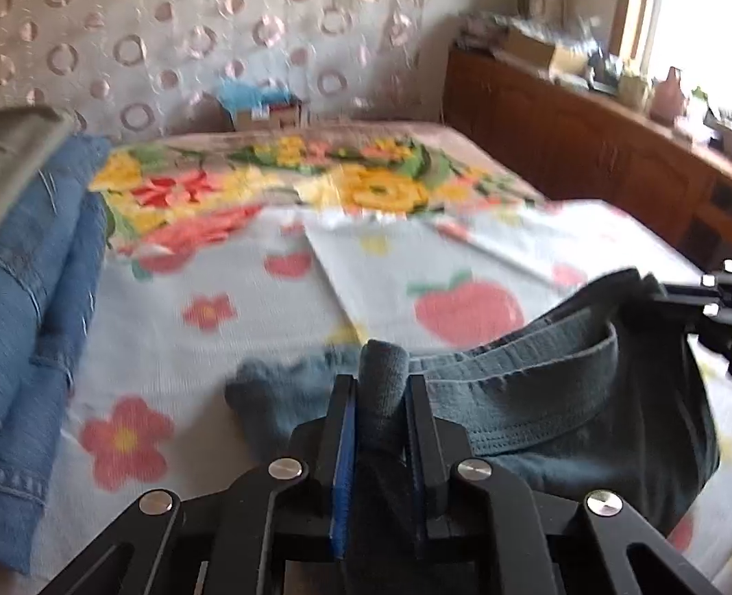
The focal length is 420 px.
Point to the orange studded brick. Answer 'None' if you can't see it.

None

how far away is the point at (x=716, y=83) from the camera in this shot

Approximately 111.7 cm.

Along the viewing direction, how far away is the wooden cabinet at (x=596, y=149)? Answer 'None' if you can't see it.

Approximately 134.2 cm.

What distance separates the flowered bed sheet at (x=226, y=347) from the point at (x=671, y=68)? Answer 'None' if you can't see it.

Approximately 174.1 cm.

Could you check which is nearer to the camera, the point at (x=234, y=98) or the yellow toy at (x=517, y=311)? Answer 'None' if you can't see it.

None

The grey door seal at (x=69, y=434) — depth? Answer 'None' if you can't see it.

None

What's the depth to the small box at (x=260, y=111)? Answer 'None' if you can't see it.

Approximately 164.8 cm.

